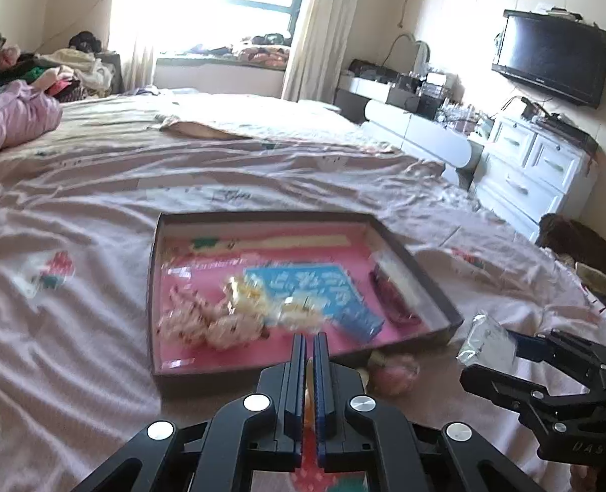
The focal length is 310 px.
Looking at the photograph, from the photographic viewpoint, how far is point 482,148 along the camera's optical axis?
55.38 inches

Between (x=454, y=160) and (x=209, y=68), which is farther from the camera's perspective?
(x=209, y=68)

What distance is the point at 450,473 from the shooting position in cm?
5.2

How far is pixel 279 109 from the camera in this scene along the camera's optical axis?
4.477ft

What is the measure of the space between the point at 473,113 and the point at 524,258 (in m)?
1.666

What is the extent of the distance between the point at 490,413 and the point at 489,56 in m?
2.257

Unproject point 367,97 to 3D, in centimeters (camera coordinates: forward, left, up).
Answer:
(228.5, -52.1, 123.2)

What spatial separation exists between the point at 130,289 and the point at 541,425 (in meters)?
0.351

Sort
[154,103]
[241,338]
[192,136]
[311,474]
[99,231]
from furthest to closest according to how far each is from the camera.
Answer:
[154,103] > [192,136] > [99,231] > [241,338] > [311,474]

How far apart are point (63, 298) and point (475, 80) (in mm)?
2402

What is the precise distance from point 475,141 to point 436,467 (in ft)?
5.922

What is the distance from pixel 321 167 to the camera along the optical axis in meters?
0.684

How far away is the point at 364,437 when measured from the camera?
6.7cm

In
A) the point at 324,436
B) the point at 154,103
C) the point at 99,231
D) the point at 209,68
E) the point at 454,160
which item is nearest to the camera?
the point at 324,436

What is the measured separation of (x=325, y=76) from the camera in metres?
2.600

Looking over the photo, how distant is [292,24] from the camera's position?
2.686 metres

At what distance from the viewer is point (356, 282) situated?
36.6 centimetres

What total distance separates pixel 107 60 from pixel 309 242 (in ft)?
8.472

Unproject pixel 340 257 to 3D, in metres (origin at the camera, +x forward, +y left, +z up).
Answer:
(0.404, -0.049, -0.015)

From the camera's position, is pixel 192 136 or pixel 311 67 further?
pixel 311 67

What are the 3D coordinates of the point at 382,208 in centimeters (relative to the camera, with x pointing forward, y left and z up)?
(55.1, -14.6, 7.0)

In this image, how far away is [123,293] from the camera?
0.273 meters

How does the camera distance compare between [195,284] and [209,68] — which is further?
[209,68]
